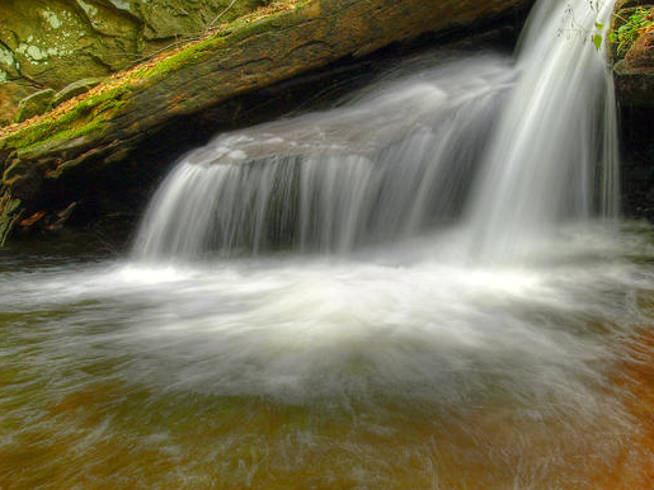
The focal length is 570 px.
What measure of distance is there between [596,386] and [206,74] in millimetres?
4988

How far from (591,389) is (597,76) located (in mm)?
3623

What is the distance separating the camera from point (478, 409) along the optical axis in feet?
8.68

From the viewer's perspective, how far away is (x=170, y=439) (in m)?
2.52

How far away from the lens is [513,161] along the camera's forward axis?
5.56 meters

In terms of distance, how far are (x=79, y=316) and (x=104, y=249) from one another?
2.43 m

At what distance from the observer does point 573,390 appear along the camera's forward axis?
2.75 metres

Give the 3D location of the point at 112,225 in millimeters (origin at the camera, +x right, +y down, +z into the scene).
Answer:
(-2675, -258, 7547)

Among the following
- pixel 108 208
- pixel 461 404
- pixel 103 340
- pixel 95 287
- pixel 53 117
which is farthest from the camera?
pixel 108 208

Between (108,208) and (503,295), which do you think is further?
(108,208)

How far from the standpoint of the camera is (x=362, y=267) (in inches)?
209

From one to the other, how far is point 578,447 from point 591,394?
1.67ft

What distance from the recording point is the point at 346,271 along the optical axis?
5256 mm

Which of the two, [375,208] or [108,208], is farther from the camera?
[108,208]

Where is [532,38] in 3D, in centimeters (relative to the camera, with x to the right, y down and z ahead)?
(252, -252, 660)

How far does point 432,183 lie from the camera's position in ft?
19.0

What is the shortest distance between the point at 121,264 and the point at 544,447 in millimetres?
4998

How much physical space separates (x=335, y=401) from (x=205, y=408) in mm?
625

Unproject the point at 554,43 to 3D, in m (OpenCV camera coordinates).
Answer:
(2.54, -2.24, 5.99)

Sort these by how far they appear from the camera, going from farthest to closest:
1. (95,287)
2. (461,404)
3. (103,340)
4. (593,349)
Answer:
(95,287) > (103,340) > (593,349) > (461,404)

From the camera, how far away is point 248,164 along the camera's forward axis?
6026 millimetres

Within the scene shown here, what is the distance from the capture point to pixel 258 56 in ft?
20.2
